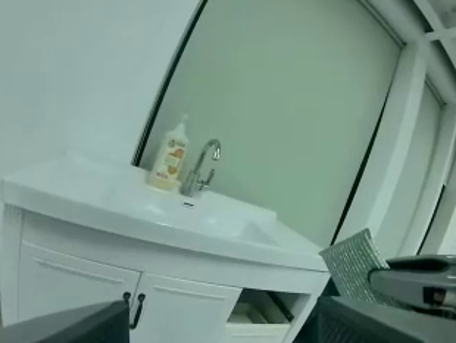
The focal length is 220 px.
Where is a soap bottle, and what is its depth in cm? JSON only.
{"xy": [175, 156], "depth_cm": 82.5}
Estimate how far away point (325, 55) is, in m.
1.178
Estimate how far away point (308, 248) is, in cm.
83.7
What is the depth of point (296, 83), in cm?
115.3
